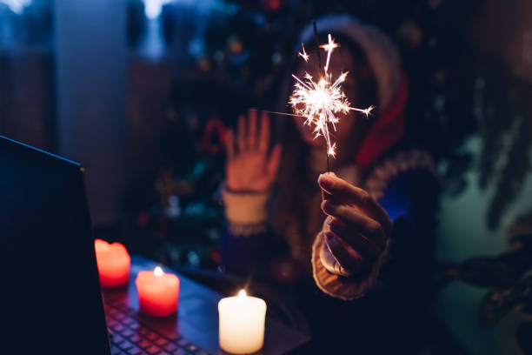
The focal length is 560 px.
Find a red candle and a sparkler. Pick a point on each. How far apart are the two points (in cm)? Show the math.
Red candle: pixel (157, 292), depth ≈ 79.0 cm
Sparkler: pixel (322, 98), depth ≈ 66.7 cm
Gap in the image plane ≈ 33.8 cm
Depth gap = 79.0 - 66.7 = 12.3 cm
Distance = √(gap in the image plane² + depth gap²) = √(33.8² + 12.3²) = 36.0 cm
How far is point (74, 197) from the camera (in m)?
0.59
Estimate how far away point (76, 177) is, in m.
0.58
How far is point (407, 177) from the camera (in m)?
1.18
